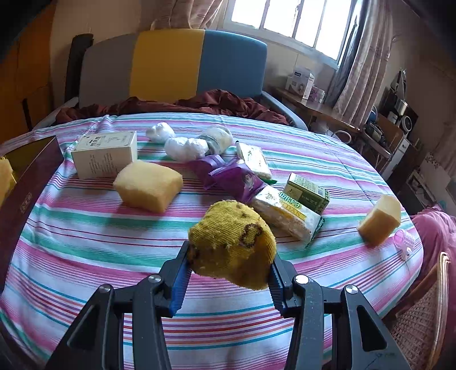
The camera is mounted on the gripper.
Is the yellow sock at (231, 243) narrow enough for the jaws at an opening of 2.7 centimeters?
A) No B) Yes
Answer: A) No
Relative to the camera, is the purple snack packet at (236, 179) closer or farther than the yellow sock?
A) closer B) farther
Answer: B) farther
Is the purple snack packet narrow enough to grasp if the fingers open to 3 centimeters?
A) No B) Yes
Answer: A) No
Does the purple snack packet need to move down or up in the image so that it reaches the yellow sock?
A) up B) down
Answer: B) down
